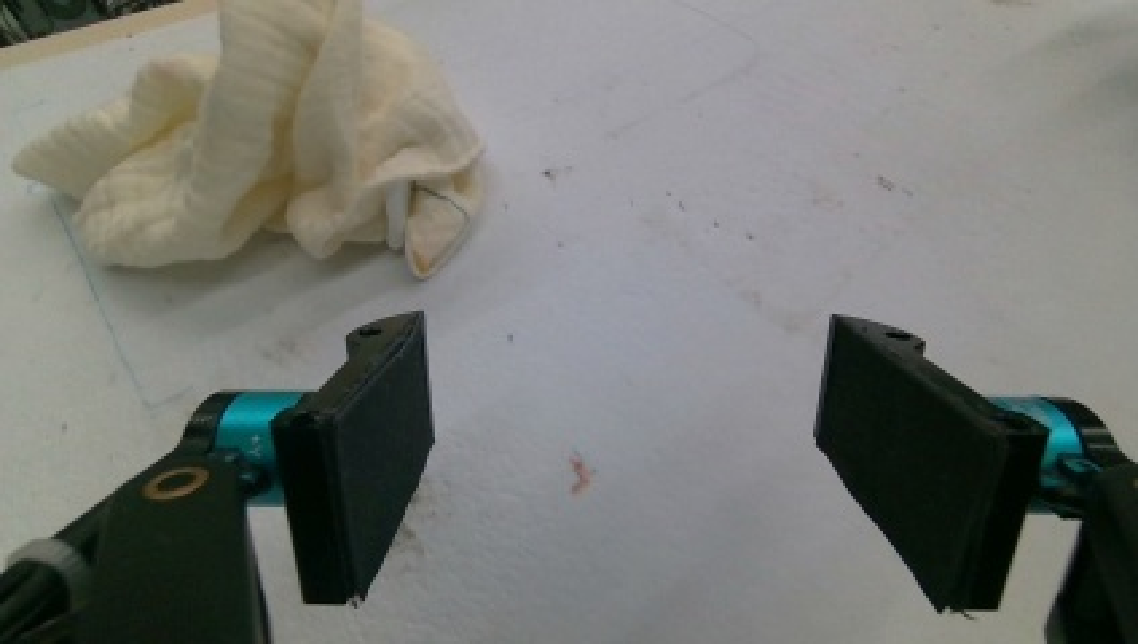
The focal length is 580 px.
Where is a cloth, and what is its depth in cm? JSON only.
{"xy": [269, 148], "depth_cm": 18.5}
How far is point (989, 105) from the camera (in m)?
0.294
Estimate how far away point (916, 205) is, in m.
0.246
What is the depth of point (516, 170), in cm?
25.6
